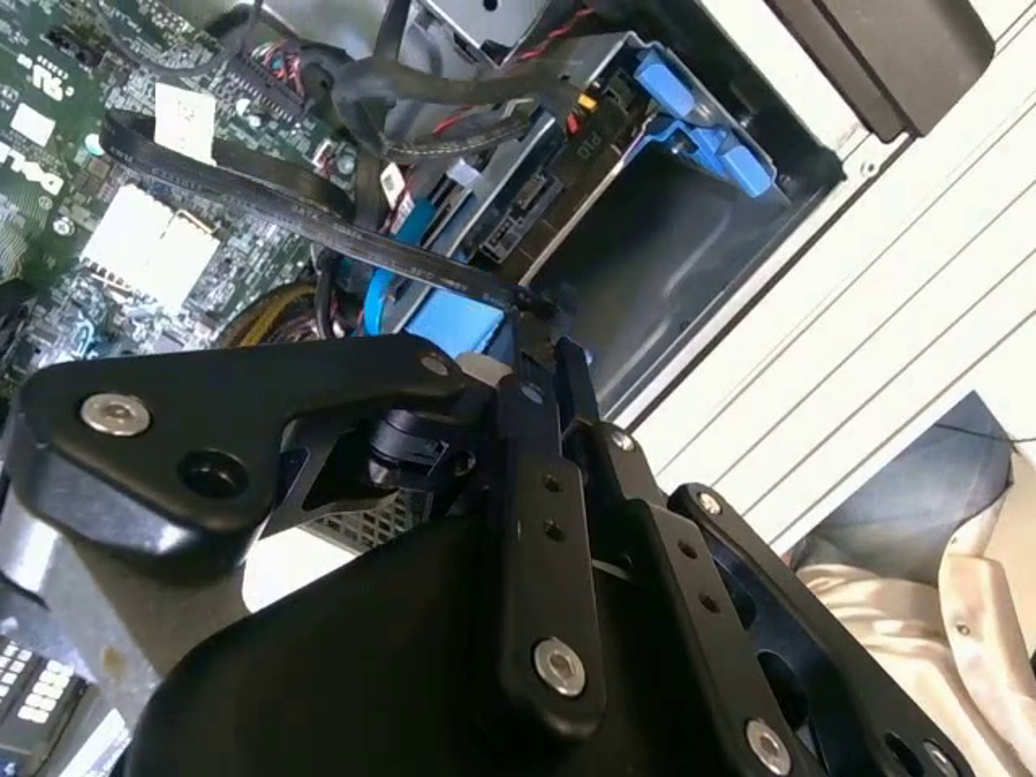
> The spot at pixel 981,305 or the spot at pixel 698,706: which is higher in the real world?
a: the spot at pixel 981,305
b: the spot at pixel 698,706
b
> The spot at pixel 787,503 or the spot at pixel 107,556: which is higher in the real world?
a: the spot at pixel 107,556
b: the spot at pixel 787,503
a
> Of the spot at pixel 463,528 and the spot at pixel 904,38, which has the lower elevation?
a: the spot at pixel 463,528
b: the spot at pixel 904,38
b
